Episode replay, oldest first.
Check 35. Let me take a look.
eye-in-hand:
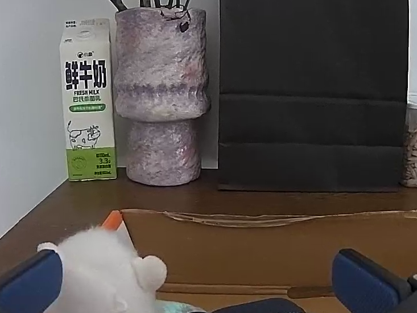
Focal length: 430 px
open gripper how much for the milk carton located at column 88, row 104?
0.073 m
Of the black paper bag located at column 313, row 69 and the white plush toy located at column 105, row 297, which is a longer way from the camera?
The black paper bag
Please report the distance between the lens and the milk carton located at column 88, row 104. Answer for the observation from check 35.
0.586 m
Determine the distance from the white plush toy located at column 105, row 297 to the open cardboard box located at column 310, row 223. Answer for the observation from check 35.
0.193 m
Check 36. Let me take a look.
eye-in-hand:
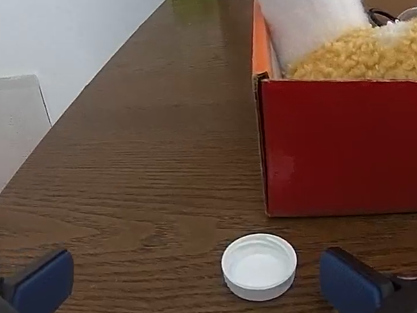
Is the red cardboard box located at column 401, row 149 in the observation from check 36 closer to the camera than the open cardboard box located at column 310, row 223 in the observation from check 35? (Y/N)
Y
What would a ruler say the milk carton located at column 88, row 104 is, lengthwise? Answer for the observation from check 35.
0.233 m
